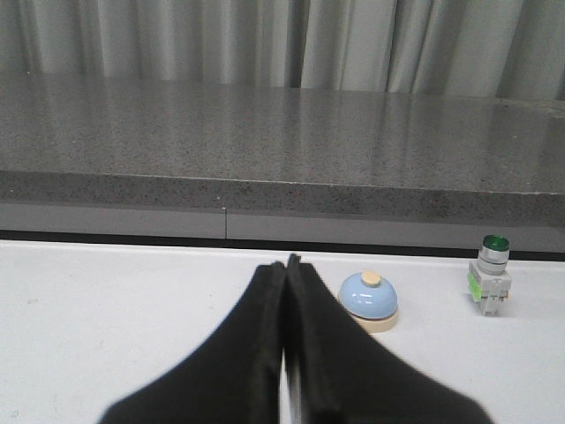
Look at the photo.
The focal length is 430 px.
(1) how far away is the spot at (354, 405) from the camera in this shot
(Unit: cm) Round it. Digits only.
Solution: 6
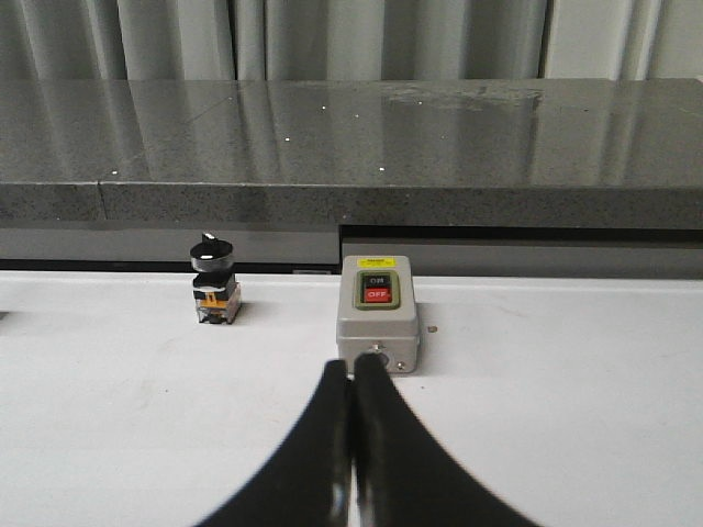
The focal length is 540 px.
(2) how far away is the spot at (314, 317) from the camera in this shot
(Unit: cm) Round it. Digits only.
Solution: 47
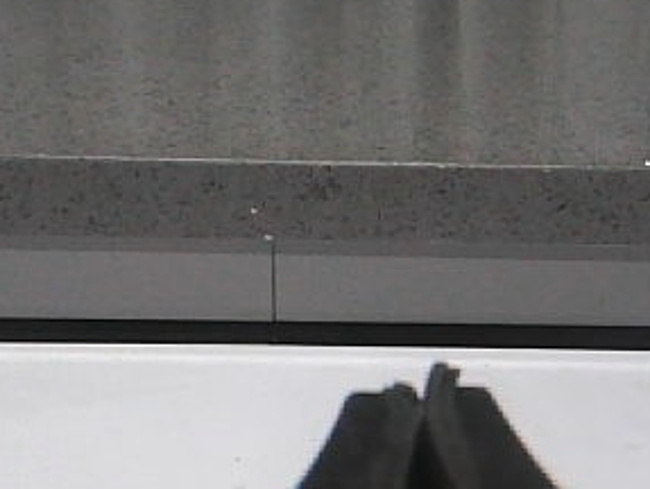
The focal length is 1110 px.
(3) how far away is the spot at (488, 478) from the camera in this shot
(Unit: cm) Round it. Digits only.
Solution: 10
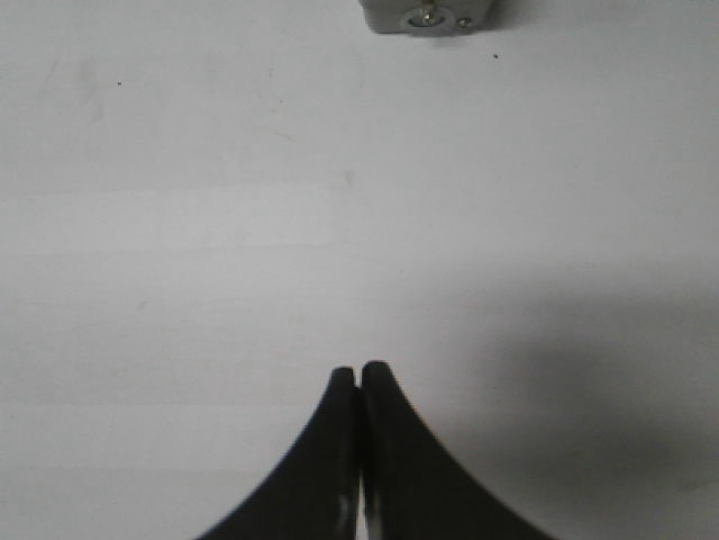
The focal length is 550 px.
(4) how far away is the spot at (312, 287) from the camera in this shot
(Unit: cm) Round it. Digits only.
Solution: 27
